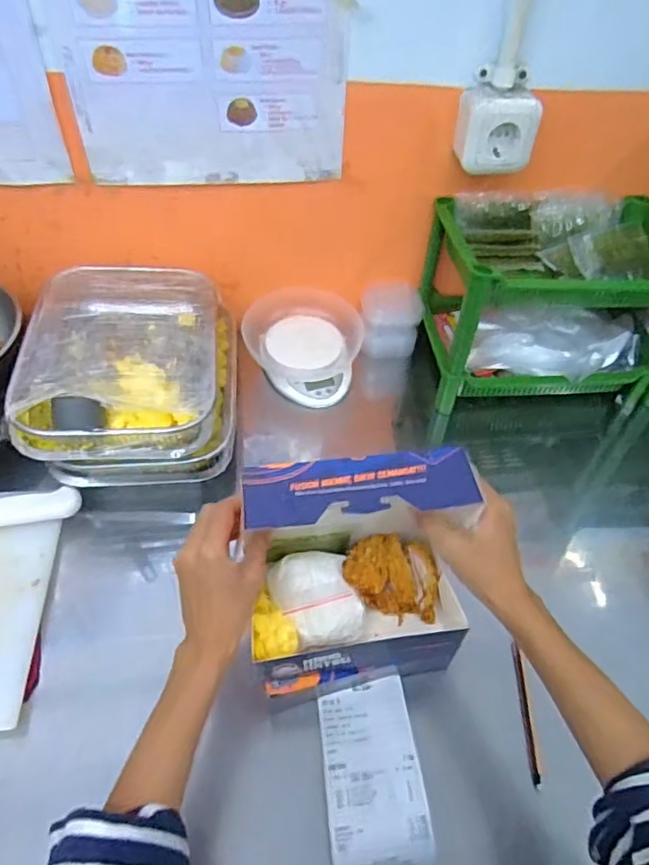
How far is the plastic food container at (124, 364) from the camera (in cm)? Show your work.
Opposite edges: (12, 373), (217, 373)
Actual span ≈ 24.2 cm
Apparent span = 217 - 12 = 205 px
Focal length ≈ 580 px
Depth = focal length × actual span / apparent span = 580 × 24.2 / 205 = 68.5 cm
